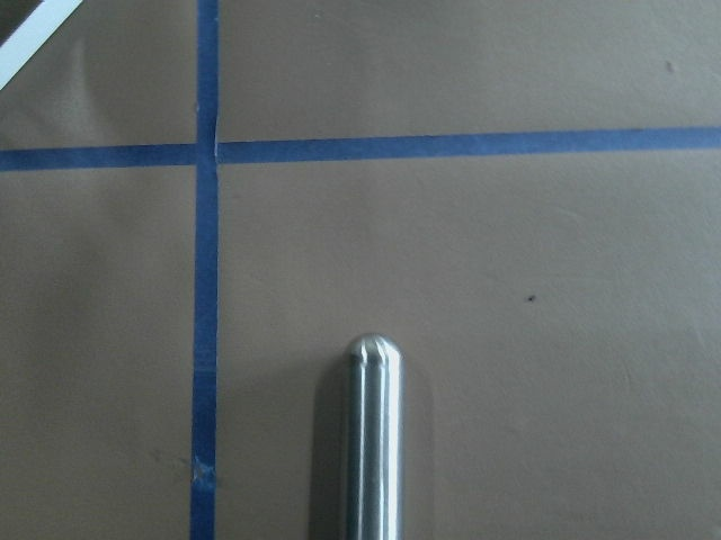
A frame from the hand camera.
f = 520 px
The distance between the lens and the spot at pixel column 684, row 72 is 229 mm.
The distance from the camera to the spot at pixel column 26, row 174 comes out to 228 mm.
The spot at pixel column 217, row 252 appears at a camera distance of 222 mm.
The depth at the spot at pixel column 239, row 378 is 215 mm.
From the lens, the spot at pixel column 482, row 234 is about 221 mm away.
The distance from the camera to the spot at pixel column 607, row 493 comes out to 206 mm.
